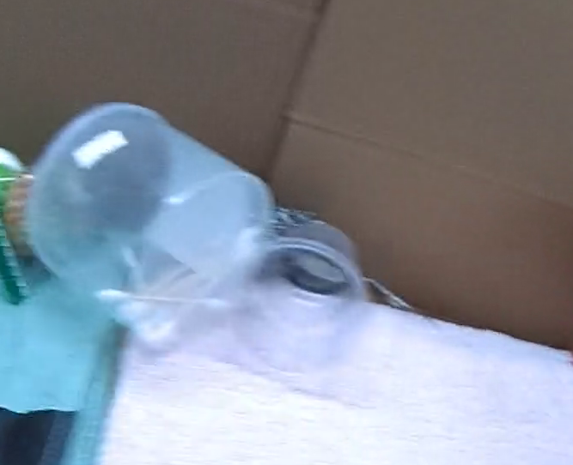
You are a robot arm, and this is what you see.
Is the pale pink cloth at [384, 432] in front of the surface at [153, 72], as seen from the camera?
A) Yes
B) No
A
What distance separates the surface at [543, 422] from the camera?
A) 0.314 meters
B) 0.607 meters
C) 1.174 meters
A
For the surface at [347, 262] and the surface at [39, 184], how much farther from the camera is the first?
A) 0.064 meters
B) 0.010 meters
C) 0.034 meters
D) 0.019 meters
A
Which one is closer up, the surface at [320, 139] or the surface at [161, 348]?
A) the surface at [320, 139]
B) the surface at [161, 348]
B
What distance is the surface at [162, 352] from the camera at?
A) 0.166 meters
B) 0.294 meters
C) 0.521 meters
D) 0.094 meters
B
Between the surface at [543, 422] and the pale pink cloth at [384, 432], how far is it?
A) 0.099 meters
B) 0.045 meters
A
